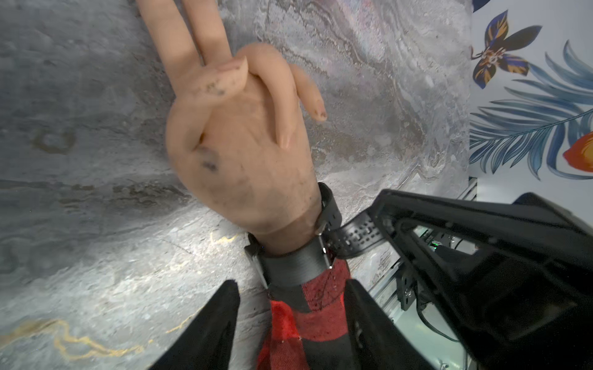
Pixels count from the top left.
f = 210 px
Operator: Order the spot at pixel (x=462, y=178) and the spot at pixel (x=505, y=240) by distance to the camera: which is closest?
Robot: The spot at pixel (x=505, y=240)
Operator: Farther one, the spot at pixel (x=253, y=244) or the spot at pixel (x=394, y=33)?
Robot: The spot at pixel (x=394, y=33)
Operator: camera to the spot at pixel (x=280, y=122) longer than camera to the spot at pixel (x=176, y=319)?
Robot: Nope
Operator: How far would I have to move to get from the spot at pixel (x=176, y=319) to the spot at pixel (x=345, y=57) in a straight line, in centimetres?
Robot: 26.0 centimeters
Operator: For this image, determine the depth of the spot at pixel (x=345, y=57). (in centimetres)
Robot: 21.6 centimeters
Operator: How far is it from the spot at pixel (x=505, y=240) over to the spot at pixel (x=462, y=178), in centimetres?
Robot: 48.6 centimeters
